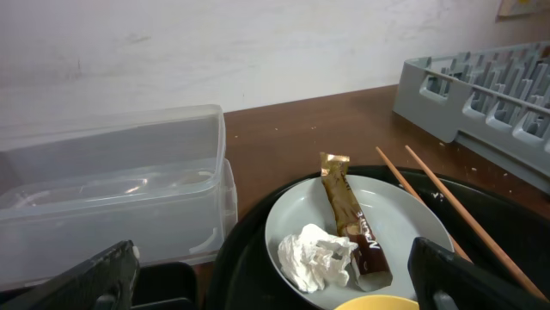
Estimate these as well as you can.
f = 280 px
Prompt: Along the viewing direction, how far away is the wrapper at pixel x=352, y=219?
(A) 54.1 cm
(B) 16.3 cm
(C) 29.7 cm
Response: C

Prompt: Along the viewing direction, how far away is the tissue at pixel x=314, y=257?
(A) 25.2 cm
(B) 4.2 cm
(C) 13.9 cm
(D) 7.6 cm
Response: A

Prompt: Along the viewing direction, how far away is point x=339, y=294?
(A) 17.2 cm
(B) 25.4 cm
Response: B

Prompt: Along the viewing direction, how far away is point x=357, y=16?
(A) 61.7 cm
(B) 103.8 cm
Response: A

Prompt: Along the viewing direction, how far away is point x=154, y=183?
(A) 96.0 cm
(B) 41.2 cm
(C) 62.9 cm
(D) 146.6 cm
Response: B

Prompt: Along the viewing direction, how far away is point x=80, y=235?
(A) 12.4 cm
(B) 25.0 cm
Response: B

